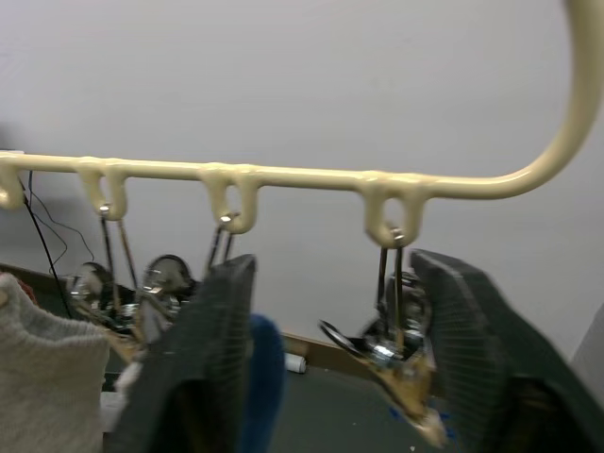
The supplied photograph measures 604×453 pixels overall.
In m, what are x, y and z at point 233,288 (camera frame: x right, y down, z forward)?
(-0.015, 0.014, 0.081)

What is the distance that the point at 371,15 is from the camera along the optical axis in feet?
2.27

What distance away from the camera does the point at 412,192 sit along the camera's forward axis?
11.8 cm

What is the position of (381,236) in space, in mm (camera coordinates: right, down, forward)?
(27, 4, 127)

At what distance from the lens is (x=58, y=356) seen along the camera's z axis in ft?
0.54

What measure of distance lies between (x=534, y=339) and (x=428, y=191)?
0.06 meters

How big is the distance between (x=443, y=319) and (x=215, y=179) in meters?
0.09

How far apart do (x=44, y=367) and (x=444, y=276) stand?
17.5 cm

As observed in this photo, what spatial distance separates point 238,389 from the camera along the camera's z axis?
0.241 feet

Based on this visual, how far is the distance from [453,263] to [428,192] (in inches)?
1.39

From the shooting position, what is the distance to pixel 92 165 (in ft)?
0.48

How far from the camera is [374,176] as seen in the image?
11.7 centimetres

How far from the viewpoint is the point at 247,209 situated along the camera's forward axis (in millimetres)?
144

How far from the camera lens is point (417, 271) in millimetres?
103

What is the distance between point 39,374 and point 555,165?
21.9 centimetres

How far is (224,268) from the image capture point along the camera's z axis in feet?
0.29

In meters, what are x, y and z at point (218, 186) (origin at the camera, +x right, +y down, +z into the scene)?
(-0.032, -0.014, 0.141)
